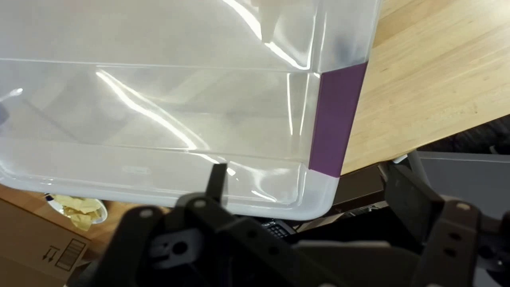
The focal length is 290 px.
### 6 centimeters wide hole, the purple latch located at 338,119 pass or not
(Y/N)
Y.

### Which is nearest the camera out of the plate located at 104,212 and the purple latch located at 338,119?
The purple latch.

